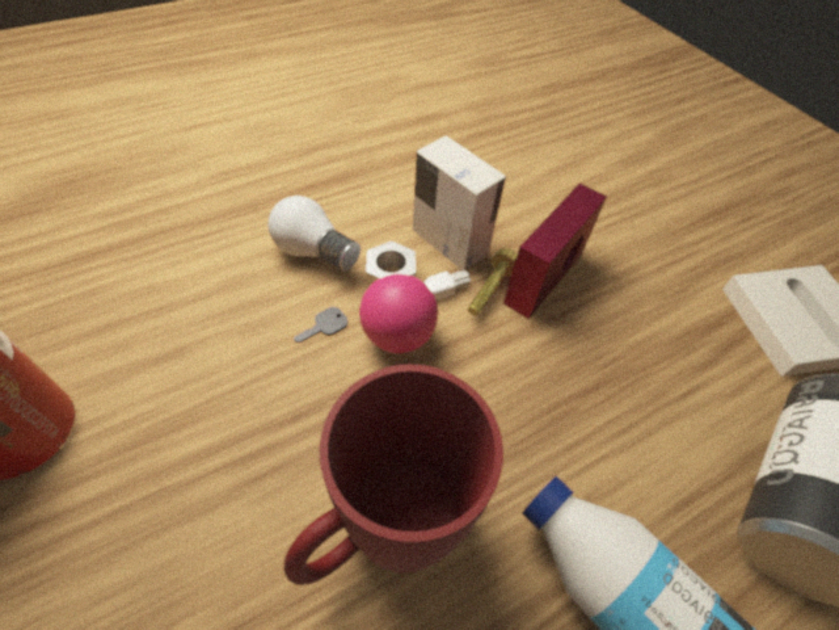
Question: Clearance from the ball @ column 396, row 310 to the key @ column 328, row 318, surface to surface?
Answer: 0.02 m

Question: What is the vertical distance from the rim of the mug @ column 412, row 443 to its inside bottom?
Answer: 0.10 m

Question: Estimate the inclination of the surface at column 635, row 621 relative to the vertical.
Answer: 43 deg

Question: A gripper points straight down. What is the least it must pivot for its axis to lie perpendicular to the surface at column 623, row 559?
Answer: 10 deg

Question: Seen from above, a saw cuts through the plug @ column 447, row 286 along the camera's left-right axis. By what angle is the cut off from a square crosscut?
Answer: 62 deg

